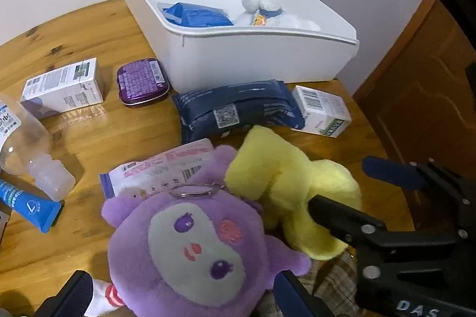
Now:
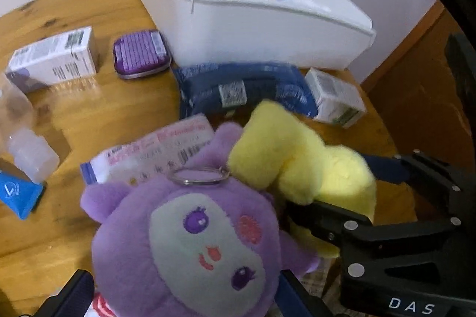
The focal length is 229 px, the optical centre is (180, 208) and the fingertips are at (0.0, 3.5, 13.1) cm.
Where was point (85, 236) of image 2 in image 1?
[99, 246]
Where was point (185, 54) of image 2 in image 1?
[181, 81]
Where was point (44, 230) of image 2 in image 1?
[63, 241]
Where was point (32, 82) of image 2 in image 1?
[45, 109]
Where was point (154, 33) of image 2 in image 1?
[152, 62]
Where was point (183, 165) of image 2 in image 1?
[186, 181]
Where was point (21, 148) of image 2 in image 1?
[41, 171]
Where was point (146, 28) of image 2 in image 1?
[146, 57]
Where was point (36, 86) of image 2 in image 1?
[49, 113]
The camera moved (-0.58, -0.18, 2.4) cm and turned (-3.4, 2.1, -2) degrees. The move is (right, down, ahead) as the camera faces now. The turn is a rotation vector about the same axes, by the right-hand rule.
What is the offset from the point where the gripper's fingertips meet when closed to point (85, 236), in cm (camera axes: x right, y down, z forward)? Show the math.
In image 1: (99, 246)
Lens distortion: small
With the camera's turn undone = (99, 246) rotated by (3.4, -2.1, 2) degrees = (89, 230)
Shift in y = 230 - 236 = -6 px, too small to triangulate
Depth by eye: about 13.7 cm
Right of the camera: about -6.1 cm
Down from the camera: about 1.8 cm
Offset = (right, down, depth) - fingertips = (-6.1, 1.8, 13.7) - (0.0, 3.5, 13.1) = (-6.1, -1.7, 0.6) cm
Between the fingers? no
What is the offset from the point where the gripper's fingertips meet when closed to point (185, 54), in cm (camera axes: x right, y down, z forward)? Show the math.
In image 1: (181, 81)
Lens distortion: too large to triangulate
Depth by eye: about 14.8 cm
Right of the camera: about 0.4 cm
Down from the camera: about -12.0 cm
Offset = (right, down, depth) - fingertips = (0.4, -12.0, 14.8) - (0.0, 3.5, 13.1) = (0.4, -15.5, 1.7) cm
Between the fingers? no
